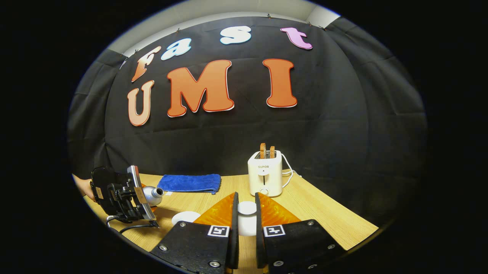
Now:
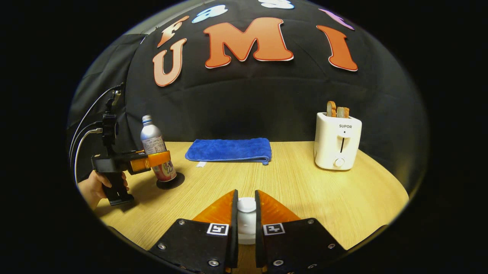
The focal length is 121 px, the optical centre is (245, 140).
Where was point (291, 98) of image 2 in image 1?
[232, 141]
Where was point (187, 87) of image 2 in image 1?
[155, 130]
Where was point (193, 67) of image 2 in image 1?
[159, 112]
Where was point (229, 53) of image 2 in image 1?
[185, 104]
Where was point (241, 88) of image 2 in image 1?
[194, 134]
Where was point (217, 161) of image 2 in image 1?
[180, 191]
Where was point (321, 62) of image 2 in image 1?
[260, 105]
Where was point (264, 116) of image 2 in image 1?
[213, 156]
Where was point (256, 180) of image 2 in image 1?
[205, 205]
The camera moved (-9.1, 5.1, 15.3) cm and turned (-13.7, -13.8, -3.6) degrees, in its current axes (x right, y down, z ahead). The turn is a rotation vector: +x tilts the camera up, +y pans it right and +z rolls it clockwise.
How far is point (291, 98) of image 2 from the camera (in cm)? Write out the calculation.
Same point in image 1: (232, 141)
Lens distortion: too large to triangulate
Depth ≈ 42.1 cm
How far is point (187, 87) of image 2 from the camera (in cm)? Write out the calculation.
Same point in image 1: (155, 130)
Lens distortion: too large to triangulate
Depth ≈ 47.9 cm
